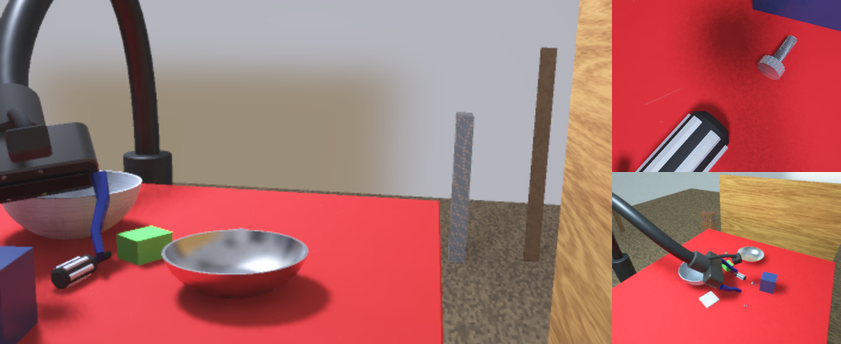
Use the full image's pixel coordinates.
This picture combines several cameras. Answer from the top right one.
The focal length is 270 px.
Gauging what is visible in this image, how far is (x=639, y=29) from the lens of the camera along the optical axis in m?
0.150

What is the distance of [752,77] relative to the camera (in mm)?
130

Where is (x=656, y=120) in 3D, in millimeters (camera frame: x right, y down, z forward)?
(-33, 16, 125)

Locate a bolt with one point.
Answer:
(774, 63)

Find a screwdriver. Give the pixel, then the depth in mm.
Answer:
(673,170), 95 mm

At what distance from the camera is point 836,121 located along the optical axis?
0.117 meters

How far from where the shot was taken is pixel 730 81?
130 millimetres

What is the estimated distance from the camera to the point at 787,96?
124 millimetres

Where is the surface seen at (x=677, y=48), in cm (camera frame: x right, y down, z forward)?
(-2.6, -2.0, 14.2)

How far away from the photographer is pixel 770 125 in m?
0.119

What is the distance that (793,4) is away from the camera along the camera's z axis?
13.3 cm

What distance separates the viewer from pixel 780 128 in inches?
4.65
